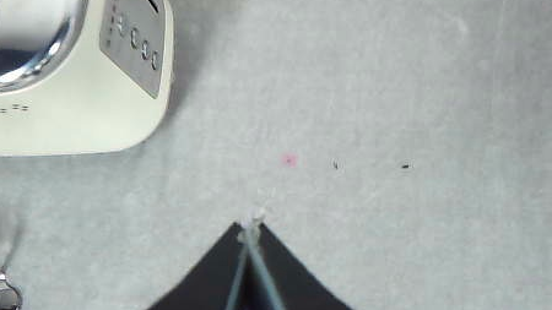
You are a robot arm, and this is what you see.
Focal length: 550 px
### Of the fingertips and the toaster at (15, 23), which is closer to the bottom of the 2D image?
The fingertips

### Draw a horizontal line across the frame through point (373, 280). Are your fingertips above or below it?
Above

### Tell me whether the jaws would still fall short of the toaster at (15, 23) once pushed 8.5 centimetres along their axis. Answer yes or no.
Yes

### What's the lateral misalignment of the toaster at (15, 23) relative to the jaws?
5.0 inches to the left

